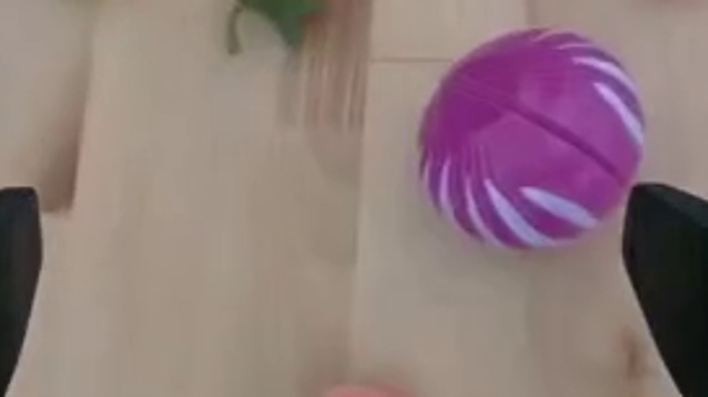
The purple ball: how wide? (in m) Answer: 0.049 meters.
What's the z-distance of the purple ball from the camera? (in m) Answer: 0.181 meters.
